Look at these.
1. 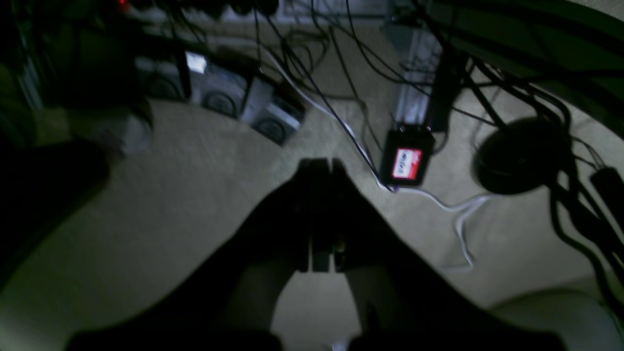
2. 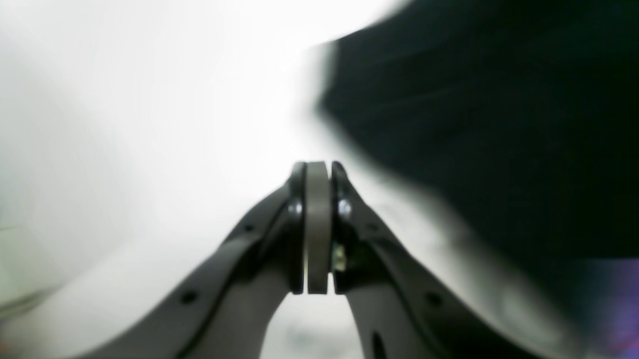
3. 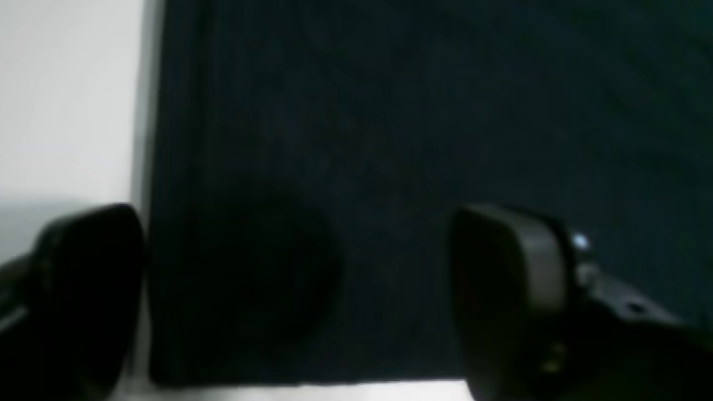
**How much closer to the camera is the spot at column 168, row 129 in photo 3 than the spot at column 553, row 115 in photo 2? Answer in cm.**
7

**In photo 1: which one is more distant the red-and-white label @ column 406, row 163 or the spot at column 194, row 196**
spot at column 194, row 196

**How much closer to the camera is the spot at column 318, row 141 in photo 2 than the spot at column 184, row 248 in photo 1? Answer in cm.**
67

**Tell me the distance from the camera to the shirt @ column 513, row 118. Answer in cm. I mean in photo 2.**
21

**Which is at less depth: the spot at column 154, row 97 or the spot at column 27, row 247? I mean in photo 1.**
spot at column 27, row 247

